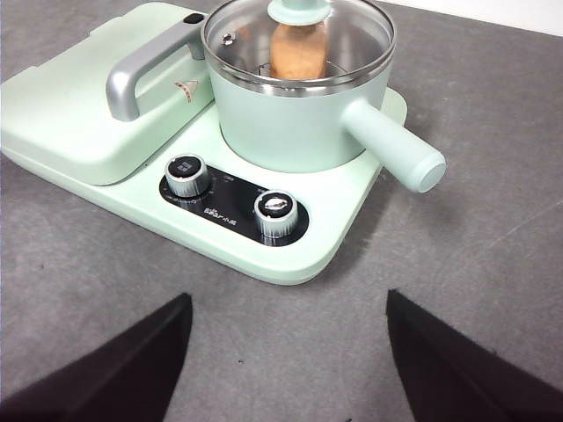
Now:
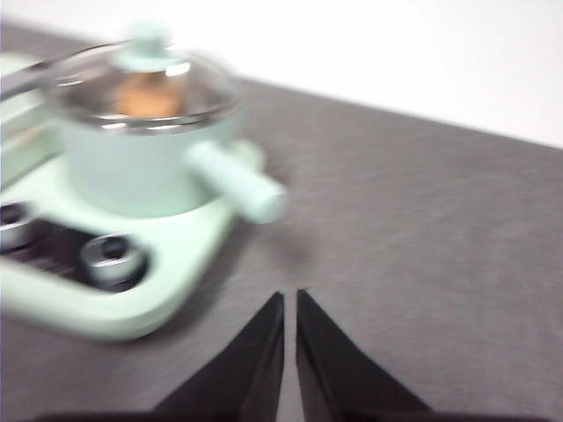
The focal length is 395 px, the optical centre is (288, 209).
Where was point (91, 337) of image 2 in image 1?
[250, 280]
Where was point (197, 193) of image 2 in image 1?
[346, 149]
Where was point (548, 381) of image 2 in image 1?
out of view
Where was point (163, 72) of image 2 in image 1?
[318, 23]
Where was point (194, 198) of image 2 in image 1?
[343, 154]
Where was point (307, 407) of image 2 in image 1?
on the gripper
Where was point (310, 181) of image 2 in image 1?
[458, 129]
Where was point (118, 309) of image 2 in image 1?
[280, 263]
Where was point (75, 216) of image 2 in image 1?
[234, 169]
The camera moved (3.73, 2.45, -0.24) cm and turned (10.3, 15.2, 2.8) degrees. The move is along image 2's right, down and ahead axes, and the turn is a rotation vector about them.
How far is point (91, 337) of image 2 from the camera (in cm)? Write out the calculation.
In image 1: (250, 280)
Lens distortion: small
Without the rotation = (250, 280) rotated by (-10.3, -15.2, -2.8) degrees = (139, 369)
Disparity in x = 139 - 91 = 48 px
Pixels from centre = 139 - 288 = -149 px
Depth = (focal length * move right - pixels from centre * move ahead) / disparity = (395 * 3.73 - (-149) * (-0.24)) / 48 = (1473.35 - 35.76) / 48 = 1437.59 / 48 = 29.9 cm
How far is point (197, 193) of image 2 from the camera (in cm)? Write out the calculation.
In image 1: (346, 149)
Lens distortion: small
Without the rotation = (346, 149) rotated by (-10.3, -15.2, -2.8) degrees = (239, 221)
Disparity in x = 239 - 197 = 42 px
Pixels from centre = 239 - 288 = -49 px
Depth = (focal length * move right - pixels from centre * move ahead) / disparity = (395 * 3.73 - (-49) * (-0.24)) / 42 = (1473.35 - 11.76) / 42 = 1461.59 / 42 = 34.8 cm
